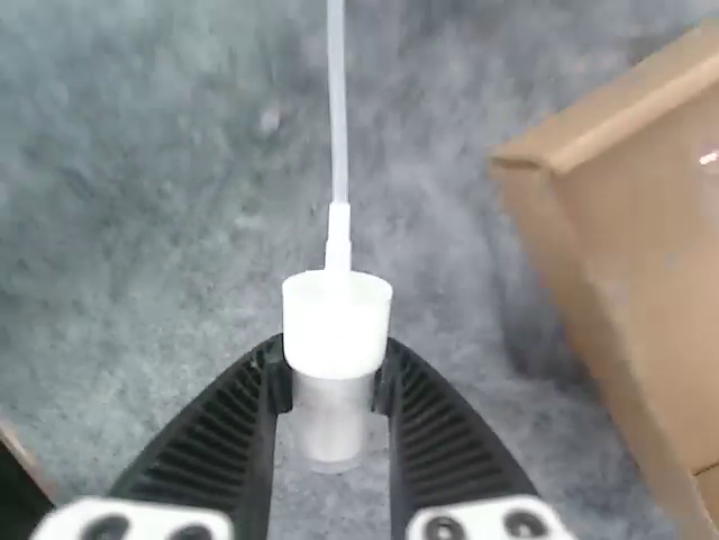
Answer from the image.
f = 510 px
1. distance camera the spot at pixel (128, 51)
6.1 inches
2. distance camera the counter seen at (136, 169)
6.3 inches
3. distance camera the spot at pixel (524, 291)
6.9 inches
4. distance camera the spot at pixel (189, 358)
6.9 inches
